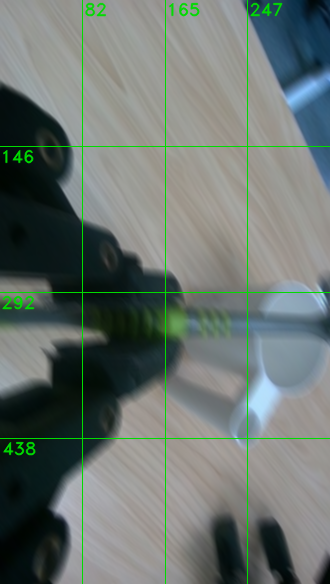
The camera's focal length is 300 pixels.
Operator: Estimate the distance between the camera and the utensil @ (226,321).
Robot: About 10.7 cm.
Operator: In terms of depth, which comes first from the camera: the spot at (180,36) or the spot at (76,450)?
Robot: The spot at (76,450).
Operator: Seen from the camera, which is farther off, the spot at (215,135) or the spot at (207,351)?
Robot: The spot at (215,135).
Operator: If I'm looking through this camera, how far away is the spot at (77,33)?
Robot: About 23.3 cm.
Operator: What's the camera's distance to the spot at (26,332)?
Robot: About 21.1 cm.
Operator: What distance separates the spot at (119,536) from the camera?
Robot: About 24.2 cm.
